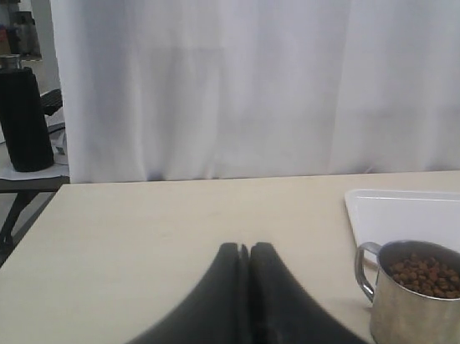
Prompt: Does nudging the mug toward the left edge of the picture mean closing in on the black cylinder seen at (14, 87) sideways?
Response: Yes.

Prompt: After turning this image a quarter turn counterclockwise, is the black cylinder seen at (14, 87) below or above the mug?
Response: Below.

Prompt: A scanner reads this picture one horizontal line at a time, beginning with the bottom line. Which of the black cylinder seen at (14, 87) or the mug does it reach first?
Response: The mug.

Prompt: Which is nearer to bumping into the top border of the picture: the black cylinder seen at (14, 87) or the mug?
Response: The black cylinder.

